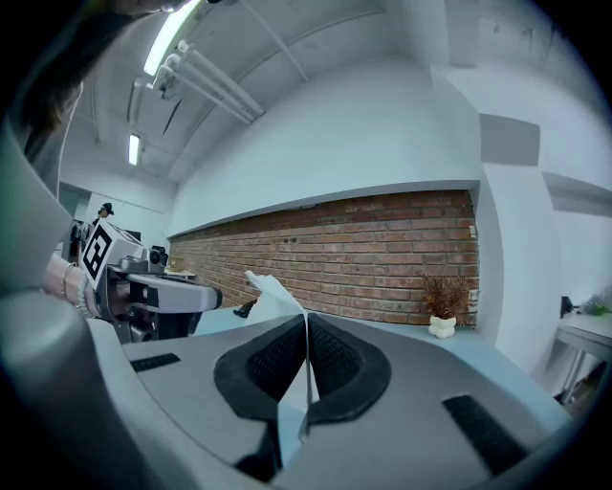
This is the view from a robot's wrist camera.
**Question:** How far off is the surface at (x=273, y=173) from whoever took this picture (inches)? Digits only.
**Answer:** 40.5

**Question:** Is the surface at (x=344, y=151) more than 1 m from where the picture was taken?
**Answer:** No.

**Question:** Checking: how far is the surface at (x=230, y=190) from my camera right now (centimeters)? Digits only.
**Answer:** 133.8

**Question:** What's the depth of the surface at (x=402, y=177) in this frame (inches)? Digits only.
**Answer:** 22.9

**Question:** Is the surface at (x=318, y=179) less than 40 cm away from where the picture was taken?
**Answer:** No.

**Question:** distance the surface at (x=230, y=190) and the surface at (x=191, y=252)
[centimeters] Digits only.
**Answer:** 154.6

